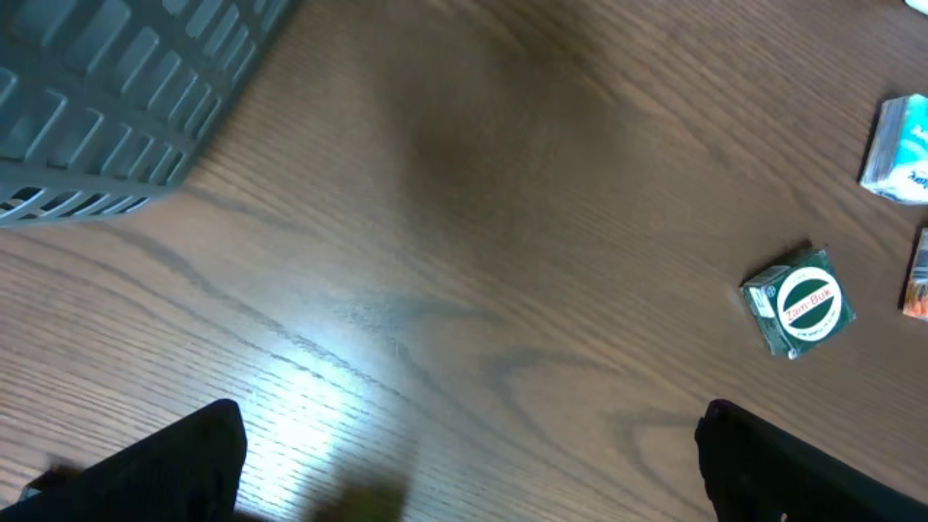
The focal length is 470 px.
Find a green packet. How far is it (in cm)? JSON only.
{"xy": [793, 295], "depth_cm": 35.0}
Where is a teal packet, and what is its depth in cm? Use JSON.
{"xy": [893, 179], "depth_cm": 35.7}
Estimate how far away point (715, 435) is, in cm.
8.8
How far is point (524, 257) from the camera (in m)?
0.343
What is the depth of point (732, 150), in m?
0.367
